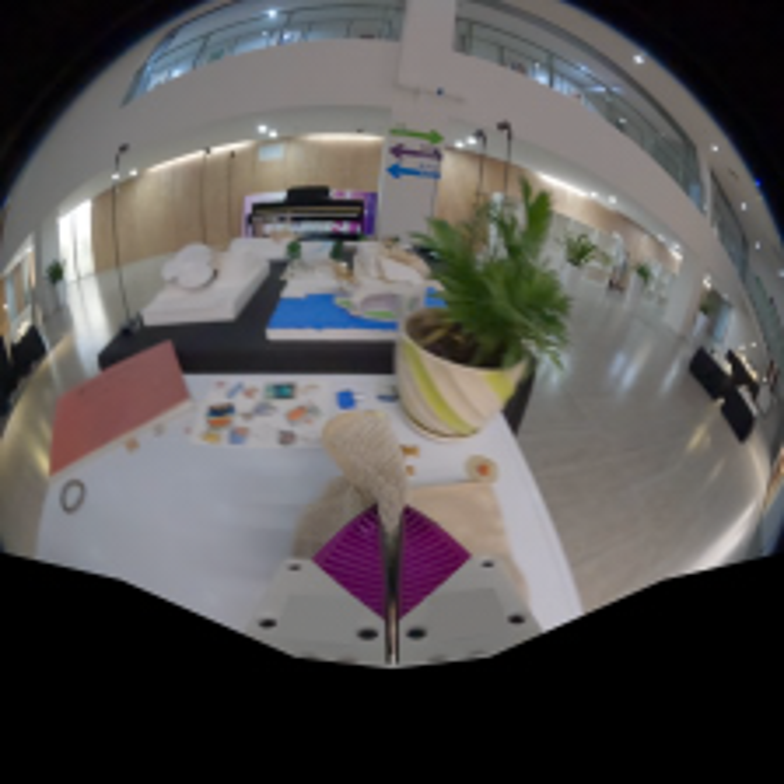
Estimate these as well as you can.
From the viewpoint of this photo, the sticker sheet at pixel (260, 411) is eighteen inches away.
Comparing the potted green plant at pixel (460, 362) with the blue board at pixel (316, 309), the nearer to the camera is the potted green plant.
